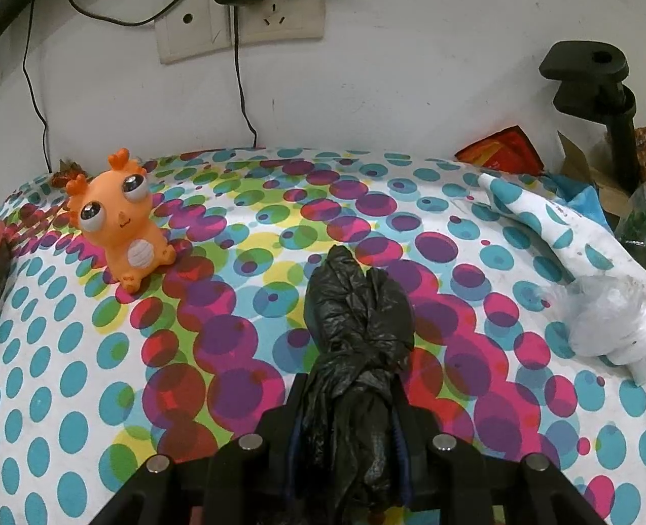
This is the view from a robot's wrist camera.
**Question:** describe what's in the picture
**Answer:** A gripper wrapped in black plastic faces a surface covered with a colorful dotted cloth, with an orange big-eyed toy on the left, a clear plastic bag and other clutter on the right, and a white wall with outlets and cables behind.

**Question:** How far off is the black bag at (352, 355) from the surface at (355, 307)? (Unit: centimetres) Tell me briefly.
**Answer:** Just about 1.8 cm.

**Question:** Let me know the depth of the black bag at (352, 355). (Unit: centimetres) Answer in a sentence.
**Answer:** The black bag at (352, 355) sits about 9.7 cm away.

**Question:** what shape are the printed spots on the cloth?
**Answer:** They're round, like circles or dots, and many of them overlap.

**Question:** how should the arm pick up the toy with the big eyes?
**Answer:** Grip gently around its body

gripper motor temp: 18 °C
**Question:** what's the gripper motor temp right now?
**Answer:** 18 °C

**Question:** The surface at (211, 273) is it farther from camera than the surface at (454, 305)? Write 1 for yes and 0 for no.
**Answer:** 1

**Question:** How far away does the surface at (548, 433) sit from the point where this was shot? (Unit: centimetres) Answer in a sentence.
**Answer:** The surface at (548, 433) sits about 9.6 cm away.

